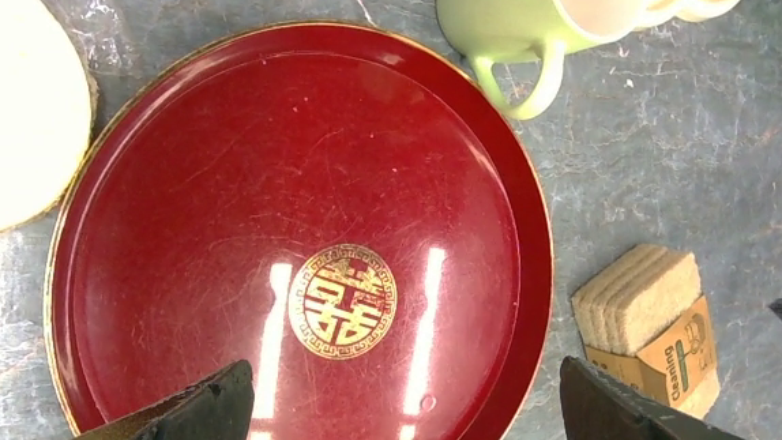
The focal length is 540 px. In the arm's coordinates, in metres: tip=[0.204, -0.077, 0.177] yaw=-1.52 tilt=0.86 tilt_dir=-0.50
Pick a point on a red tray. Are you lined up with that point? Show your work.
Red tray: at (311, 206)
Where the gripper would land if lowered straight down: (246, 293)
Offset right in the image ≈ 0.038 m
Offset up in the image ≈ 0.047 m
Image right, in the arm's axes = (cos(yaw), sin(yaw)) = (cos(-1.52), sin(-1.52)) = (0.051, -0.999)
Image up, in the arm's axes = (-sin(yaw), cos(yaw)) = (0.999, 0.051)
Move = offset right · image right + offset up · image up = 0.038 · (0.051, -0.999) + 0.047 · (0.999, 0.051) = (0.049, -0.036) m
Goal = tip + move = (0.204, -0.077) + (0.049, -0.036) = (0.253, -0.113) m
Distance to move = √(0.049² + (-0.036)²) = 0.061 m
Lined up (within 0.02 m)? 0.061 ≥ 0.02, so no
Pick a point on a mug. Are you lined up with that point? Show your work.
Mug: at (502, 18)
Where the gripper would land if lowered straight down: (246, 293)
Offset right in the image ≈ 0.123 m
Offset up in the image ≈ 0.144 m
Image right, in the arm's axes = (cos(yaw), sin(yaw)) = (cos(-1.52), sin(-1.52)) = (0.051, -0.999)
Image up, in the arm's axes = (-sin(yaw), cos(yaw)) = (0.999, 0.051)
Move = offset right · image right + offset up · image up = 0.123 · (0.051, -0.999) + 0.144 · (0.999, 0.051) = (0.150, -0.116) m
Goal = tip + move = (0.204, -0.077) + (0.150, -0.116) = (0.354, -0.193) m
Distance to move = √(0.150² + (-0.116)²) = 0.190 m
Lined up (within 0.02 m)? 0.190 ≥ 0.02, so no
